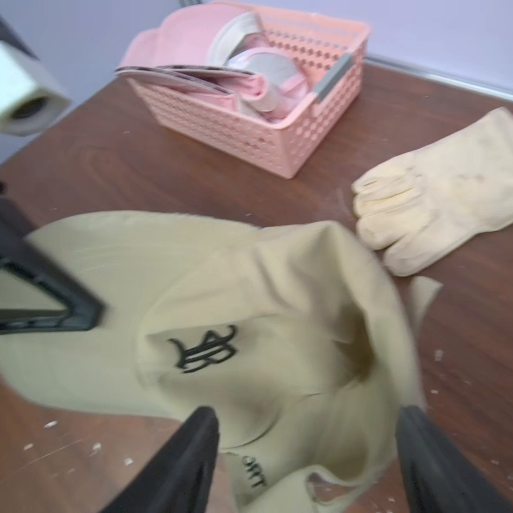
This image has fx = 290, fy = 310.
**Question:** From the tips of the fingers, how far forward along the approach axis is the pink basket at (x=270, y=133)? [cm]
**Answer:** 28.6 cm.

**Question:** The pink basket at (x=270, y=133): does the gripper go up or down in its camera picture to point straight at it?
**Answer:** Up.

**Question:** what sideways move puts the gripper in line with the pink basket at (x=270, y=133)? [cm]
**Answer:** Left: 2.9 cm.

